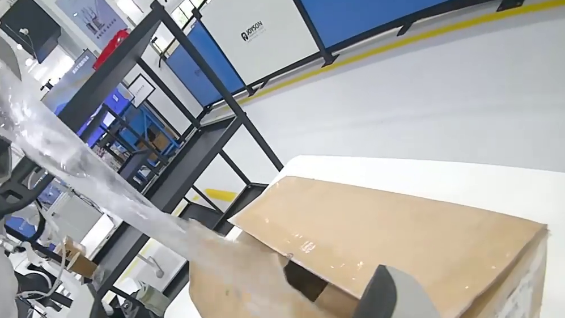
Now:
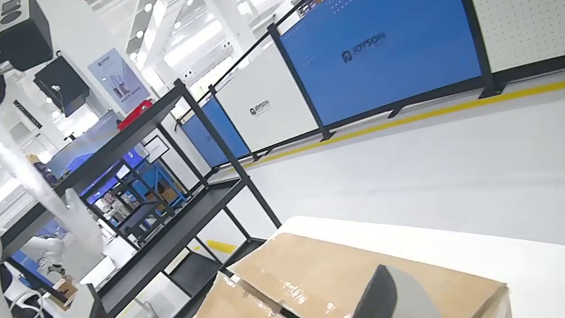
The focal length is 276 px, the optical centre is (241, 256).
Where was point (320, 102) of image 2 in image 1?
[320, 20]
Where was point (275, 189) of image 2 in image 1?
[274, 127]
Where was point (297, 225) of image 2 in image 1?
[302, 166]
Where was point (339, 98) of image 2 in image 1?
[341, 14]
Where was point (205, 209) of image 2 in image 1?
[200, 155]
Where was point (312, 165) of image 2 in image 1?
[313, 96]
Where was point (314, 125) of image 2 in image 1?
[315, 48]
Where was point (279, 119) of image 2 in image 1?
[275, 45]
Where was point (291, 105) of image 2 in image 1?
[287, 25]
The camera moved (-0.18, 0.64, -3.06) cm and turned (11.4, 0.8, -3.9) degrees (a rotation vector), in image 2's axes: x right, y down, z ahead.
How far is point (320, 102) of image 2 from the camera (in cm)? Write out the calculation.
Same point in image 1: (320, 20)
Lens distortion: too large to triangulate
Depth by eye ≈ 247.1 cm
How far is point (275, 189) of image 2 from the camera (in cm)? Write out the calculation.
Same point in image 1: (274, 127)
Lens distortion: small
Without the rotation = (274, 127) rotated by (-11.4, -0.8, 3.9) degrees = (274, 191)
Parallax in y = 191 − 189 = 2 px, too small to triangulate
Depth by eye ≈ 249.7 cm
